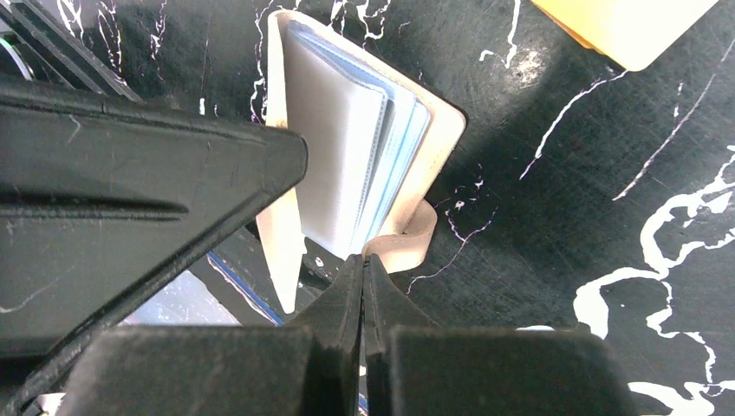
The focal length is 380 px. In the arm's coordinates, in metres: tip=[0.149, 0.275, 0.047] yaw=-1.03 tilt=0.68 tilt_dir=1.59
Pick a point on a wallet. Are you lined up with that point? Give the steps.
Wallet: at (381, 129)
Spot straight below the gripper: (400, 225)
Offset right in the picture: about -0.010 m
Offset up in the picture: about 0.044 m
Picture right, in the arm's axes = (cos(yaw), sin(yaw)) = (cos(-1.03), sin(-1.03)) = (0.515, -0.857)
Picture up, in the arm's axes = (-sin(yaw), cos(yaw)) = (0.857, 0.515)
Move = offset right * picture right + offset up * picture up = -0.010 * (0.515, -0.857) + 0.044 * (0.857, 0.515) = (0.033, 0.031) m
Goal = tip + move = (0.149, 0.275) + (0.033, 0.031) = (0.182, 0.306) m
Length of the move = sqrt(0.033^2 + 0.031^2) = 0.045 m
Lined up (within 0.02 m)? 0.045 >= 0.02, so no
